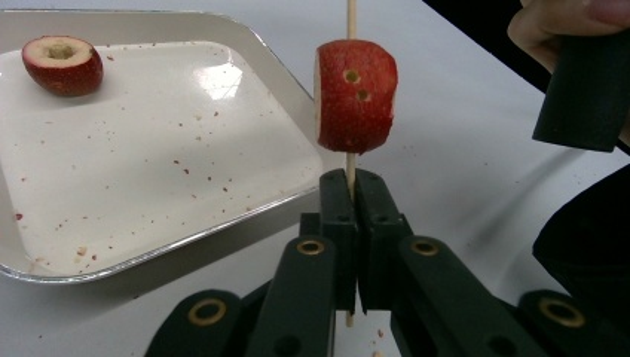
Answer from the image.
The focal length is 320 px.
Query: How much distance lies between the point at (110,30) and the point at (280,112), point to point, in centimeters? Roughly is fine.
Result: 11
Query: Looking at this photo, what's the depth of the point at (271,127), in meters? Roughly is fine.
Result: 0.19
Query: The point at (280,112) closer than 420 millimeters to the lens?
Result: yes
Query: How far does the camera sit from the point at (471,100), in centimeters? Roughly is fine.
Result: 30
